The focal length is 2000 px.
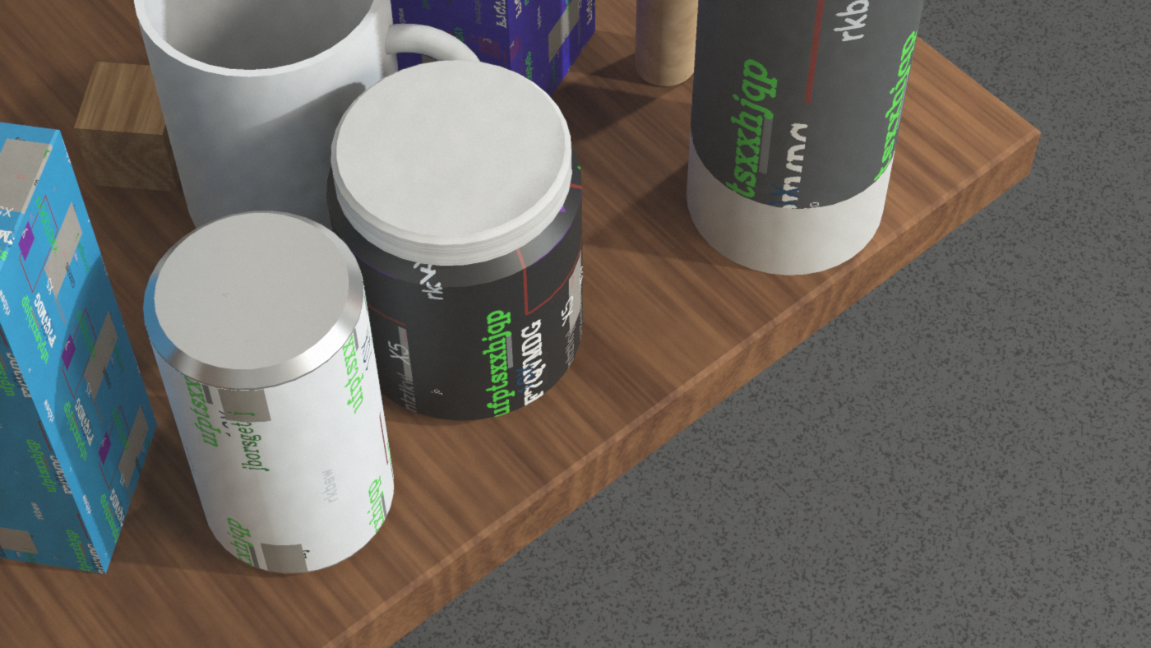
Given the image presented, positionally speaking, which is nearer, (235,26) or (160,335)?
(160,335)

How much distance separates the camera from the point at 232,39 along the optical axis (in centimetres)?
76.1

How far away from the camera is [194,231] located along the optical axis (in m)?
0.613

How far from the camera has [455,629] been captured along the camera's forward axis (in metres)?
1.345

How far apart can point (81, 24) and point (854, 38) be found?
34.7 centimetres

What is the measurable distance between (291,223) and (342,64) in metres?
0.087

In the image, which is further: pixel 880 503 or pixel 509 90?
pixel 880 503

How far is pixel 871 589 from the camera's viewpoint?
136.1 cm

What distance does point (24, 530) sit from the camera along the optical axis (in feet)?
2.176

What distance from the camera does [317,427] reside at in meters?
0.609

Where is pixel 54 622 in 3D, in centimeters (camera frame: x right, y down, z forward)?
(-17.4, 10.0, 67.0)

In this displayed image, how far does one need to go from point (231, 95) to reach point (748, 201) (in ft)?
0.616

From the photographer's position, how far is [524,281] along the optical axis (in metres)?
0.653

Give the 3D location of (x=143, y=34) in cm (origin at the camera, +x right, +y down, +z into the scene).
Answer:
(-14.8, -9.9, 68.5)

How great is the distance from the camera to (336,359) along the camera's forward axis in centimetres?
59.3

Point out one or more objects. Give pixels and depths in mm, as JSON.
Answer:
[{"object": "can", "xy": [274, 387], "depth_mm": 584}, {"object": "cube", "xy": [125, 130], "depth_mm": 750}]

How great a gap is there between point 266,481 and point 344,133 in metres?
0.117
